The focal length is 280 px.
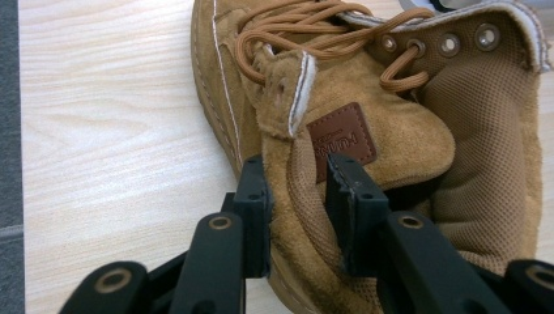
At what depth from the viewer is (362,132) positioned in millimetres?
129

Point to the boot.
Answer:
(365,98)

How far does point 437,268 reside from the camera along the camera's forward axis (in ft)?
0.178

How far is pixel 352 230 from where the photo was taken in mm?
79

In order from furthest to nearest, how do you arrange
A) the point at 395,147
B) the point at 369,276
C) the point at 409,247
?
the point at 395,147 > the point at 369,276 > the point at 409,247

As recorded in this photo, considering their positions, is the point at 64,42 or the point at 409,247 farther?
the point at 64,42

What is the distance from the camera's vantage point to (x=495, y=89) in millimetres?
117

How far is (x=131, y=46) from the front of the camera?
232 mm

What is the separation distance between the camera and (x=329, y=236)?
89 millimetres

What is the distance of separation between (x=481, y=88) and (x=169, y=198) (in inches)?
7.66

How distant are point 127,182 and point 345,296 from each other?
0.175 m

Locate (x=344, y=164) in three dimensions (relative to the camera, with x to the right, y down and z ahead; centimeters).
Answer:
(2.3, 0.2, 9.7)

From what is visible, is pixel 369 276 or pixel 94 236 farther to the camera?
pixel 94 236

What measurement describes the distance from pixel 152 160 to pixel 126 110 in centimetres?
4.5

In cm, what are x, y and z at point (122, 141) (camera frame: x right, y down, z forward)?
(-11.5, -1.1, 20.9)

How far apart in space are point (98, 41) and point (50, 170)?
4.30 inches

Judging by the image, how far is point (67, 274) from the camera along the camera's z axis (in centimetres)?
18.0

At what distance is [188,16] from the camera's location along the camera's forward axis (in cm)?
24.9
